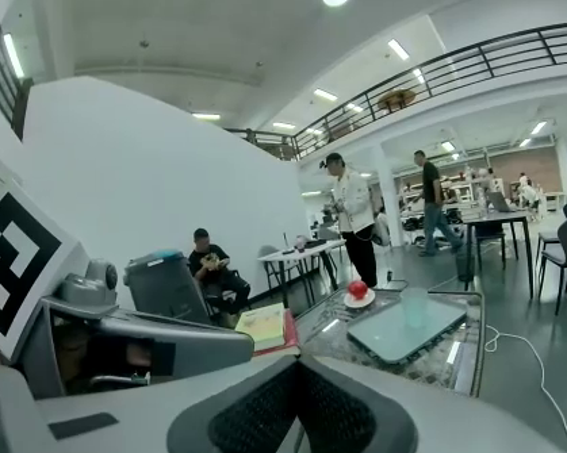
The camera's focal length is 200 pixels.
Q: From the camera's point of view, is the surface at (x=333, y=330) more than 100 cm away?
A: no
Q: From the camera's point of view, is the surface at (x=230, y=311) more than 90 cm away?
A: yes
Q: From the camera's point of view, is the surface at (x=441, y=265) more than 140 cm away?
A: yes
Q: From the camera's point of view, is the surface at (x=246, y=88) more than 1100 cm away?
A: no
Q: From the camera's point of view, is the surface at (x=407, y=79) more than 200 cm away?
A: yes
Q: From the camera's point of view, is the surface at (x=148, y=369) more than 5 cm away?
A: yes
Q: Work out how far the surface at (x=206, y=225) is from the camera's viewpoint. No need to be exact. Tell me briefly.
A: Maybe 257 cm.
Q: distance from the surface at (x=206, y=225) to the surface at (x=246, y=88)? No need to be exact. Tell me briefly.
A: Around 529 cm.
